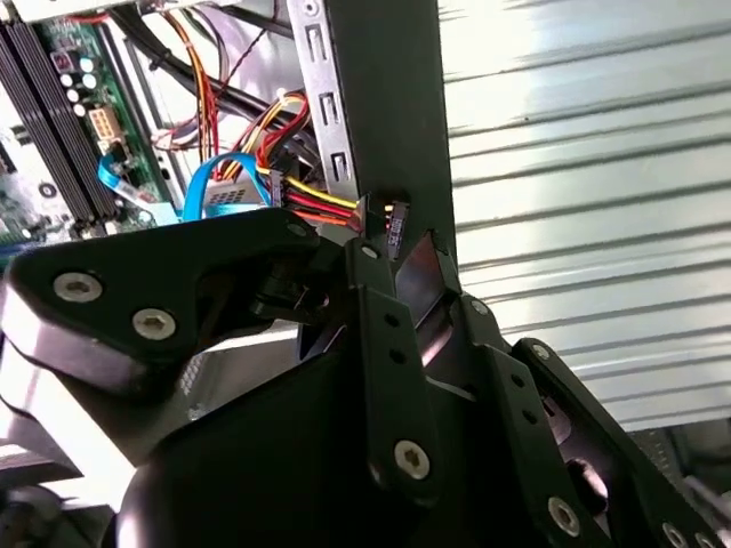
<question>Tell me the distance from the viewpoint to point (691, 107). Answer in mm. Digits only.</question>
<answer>335</answer>
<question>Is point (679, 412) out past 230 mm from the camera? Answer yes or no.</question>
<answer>yes</answer>
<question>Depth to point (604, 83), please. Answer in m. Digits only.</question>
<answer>0.324</answer>
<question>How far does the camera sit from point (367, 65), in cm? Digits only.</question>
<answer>15.3</answer>
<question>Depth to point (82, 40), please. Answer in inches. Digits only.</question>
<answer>11.1</answer>
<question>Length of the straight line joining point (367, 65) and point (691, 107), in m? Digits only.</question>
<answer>0.309</answer>
